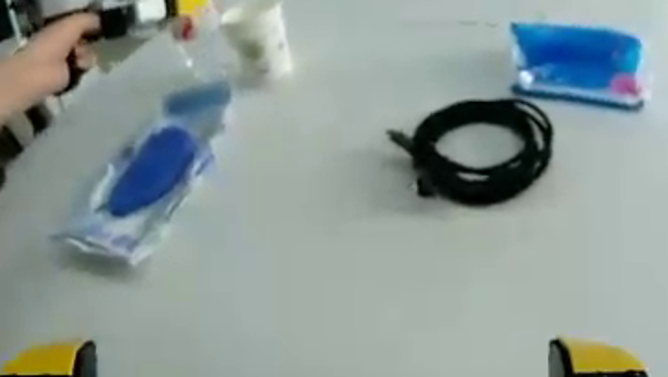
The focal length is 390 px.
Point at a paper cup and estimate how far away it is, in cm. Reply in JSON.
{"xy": [257, 30], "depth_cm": 37.3}
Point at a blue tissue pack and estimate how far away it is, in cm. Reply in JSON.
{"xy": [584, 63], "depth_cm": 28.5}
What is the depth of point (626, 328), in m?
0.144
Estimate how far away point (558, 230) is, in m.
0.200
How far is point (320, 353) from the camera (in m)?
0.186
